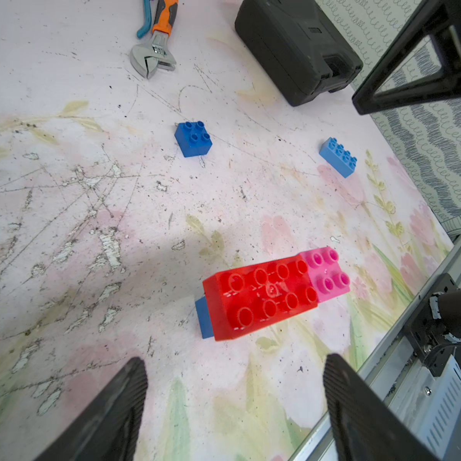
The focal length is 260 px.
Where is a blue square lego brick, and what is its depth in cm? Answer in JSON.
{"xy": [339, 157], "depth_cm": 43.7}
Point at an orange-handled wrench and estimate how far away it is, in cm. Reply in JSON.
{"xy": [165, 16], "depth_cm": 36.6}
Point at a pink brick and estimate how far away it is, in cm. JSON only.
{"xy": [329, 279], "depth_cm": 16.4}
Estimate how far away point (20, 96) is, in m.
0.239
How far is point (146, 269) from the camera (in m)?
0.233
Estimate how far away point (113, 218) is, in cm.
23.6
